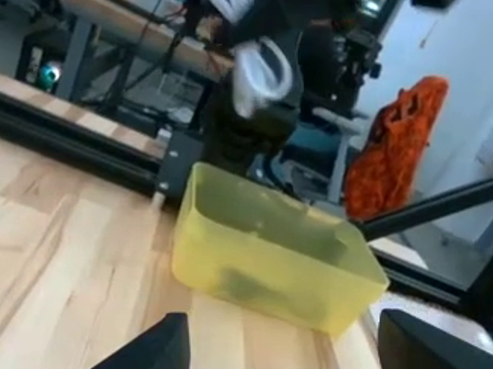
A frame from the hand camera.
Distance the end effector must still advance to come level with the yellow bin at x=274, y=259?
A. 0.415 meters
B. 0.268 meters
B. 0.268 meters
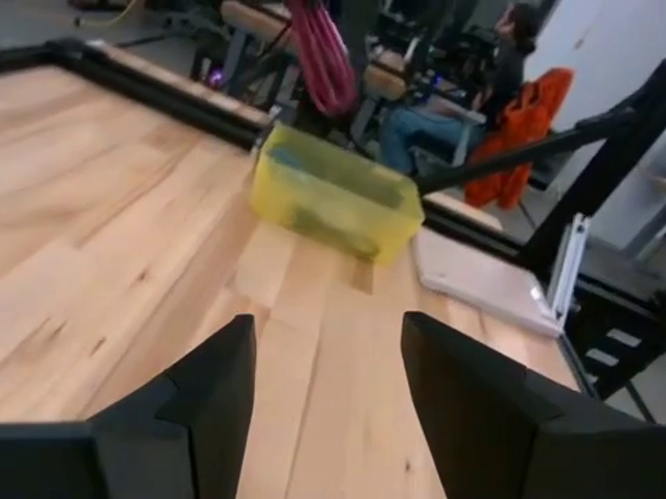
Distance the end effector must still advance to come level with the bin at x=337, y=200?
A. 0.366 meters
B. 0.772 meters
A. 0.366 meters
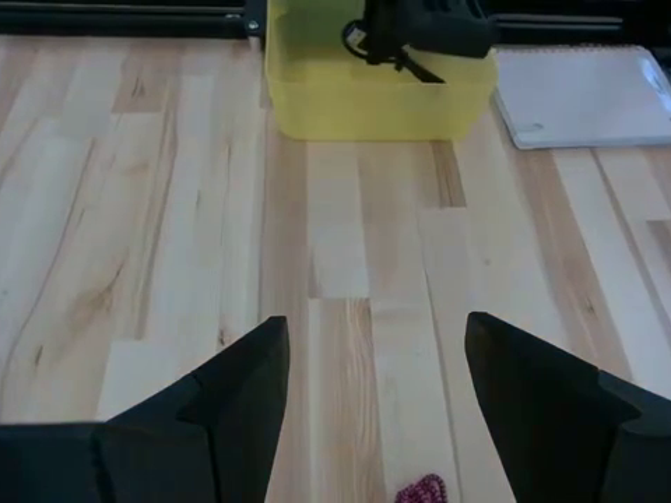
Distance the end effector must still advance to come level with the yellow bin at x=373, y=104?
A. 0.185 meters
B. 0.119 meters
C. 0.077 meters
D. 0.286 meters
D. 0.286 meters
